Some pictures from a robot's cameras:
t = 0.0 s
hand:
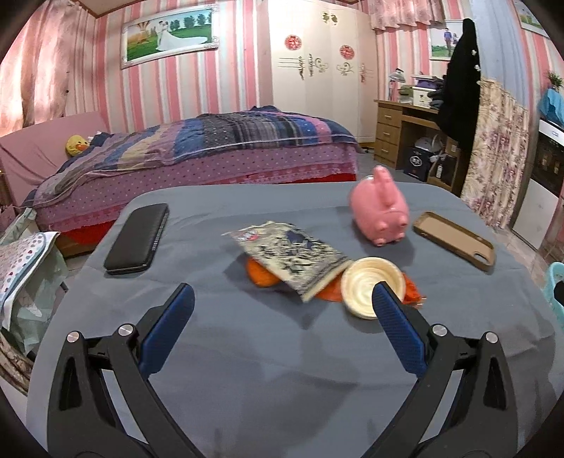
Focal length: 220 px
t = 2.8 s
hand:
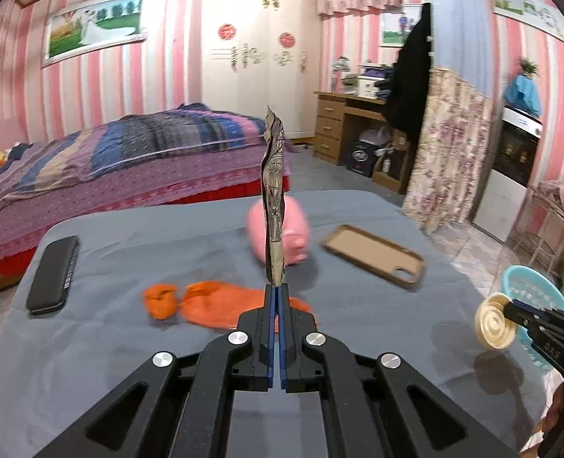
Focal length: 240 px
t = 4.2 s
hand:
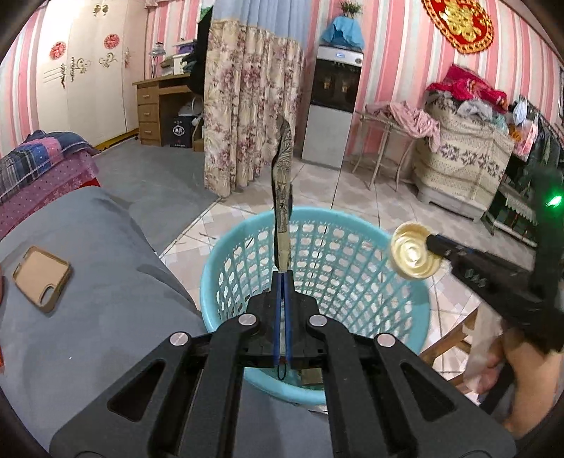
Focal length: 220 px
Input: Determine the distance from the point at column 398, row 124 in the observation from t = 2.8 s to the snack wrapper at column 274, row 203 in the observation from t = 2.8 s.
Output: 1790 mm
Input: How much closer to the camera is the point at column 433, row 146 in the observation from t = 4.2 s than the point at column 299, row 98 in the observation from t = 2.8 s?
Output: 1500 mm
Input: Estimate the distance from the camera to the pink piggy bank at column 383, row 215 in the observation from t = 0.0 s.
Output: 241 mm
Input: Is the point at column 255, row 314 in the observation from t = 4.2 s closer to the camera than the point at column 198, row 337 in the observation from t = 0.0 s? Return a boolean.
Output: True
